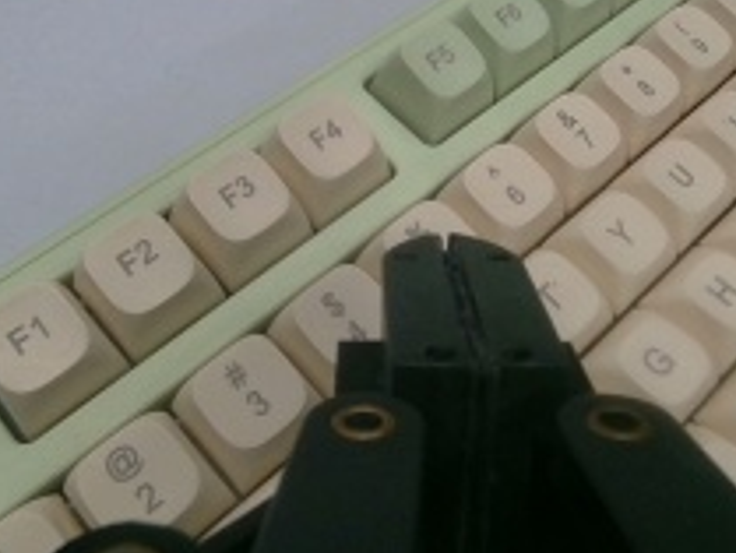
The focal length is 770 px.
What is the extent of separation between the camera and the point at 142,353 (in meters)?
0.12

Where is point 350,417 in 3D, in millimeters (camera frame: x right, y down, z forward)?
(-2, 13, 71)

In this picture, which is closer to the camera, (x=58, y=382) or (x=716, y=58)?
(x=58, y=382)

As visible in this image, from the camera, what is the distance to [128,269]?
0.12 m

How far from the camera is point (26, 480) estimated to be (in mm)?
110

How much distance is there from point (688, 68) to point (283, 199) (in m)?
0.09

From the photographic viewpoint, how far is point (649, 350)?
123 millimetres

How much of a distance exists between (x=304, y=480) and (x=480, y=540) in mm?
24

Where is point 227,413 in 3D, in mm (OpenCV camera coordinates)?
(-20, 20, 109)

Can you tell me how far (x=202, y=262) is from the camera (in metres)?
0.12

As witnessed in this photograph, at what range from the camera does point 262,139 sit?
136 mm

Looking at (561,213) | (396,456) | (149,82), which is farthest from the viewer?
(149,82)

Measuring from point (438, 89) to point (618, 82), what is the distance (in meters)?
0.04

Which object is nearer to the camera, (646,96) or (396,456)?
(396,456)

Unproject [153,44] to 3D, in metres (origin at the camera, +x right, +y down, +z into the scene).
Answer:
(-0.055, -0.060, 0.194)

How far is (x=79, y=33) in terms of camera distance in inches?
7.66

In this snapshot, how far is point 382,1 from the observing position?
20.5 cm

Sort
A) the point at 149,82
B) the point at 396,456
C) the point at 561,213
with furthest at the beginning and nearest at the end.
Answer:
the point at 149,82 → the point at 561,213 → the point at 396,456

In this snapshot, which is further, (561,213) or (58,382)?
(561,213)

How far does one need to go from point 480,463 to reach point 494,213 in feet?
0.20

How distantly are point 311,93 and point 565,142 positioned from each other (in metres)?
0.05

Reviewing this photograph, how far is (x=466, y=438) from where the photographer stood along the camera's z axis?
0.08 metres

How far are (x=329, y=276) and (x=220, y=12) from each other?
0.11 meters
